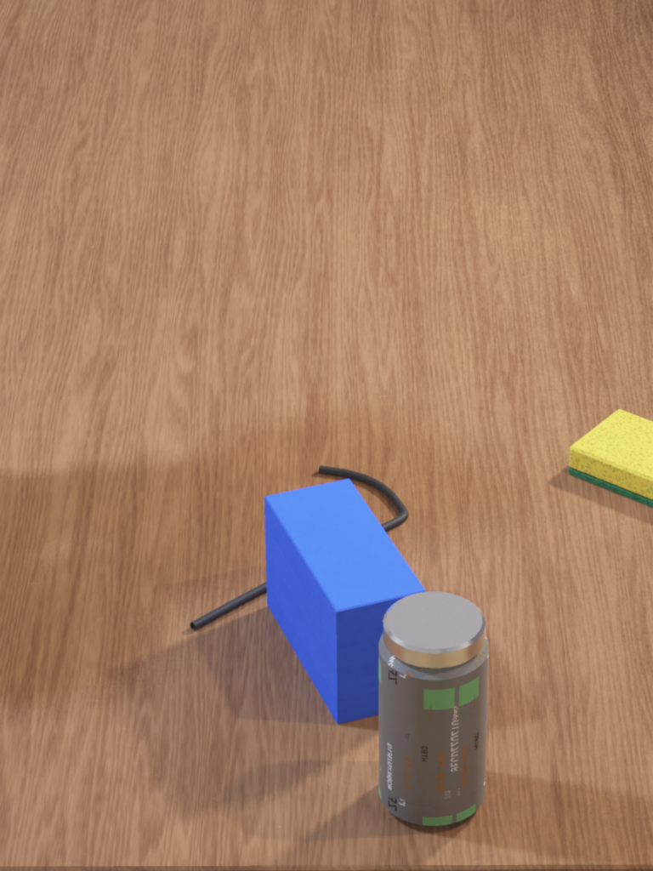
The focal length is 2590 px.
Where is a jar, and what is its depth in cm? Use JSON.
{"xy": [433, 708], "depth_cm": 156.9}
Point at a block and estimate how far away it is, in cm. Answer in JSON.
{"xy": [333, 589], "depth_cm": 168.2}
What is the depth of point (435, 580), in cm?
185.0
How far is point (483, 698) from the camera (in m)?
1.59
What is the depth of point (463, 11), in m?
2.70
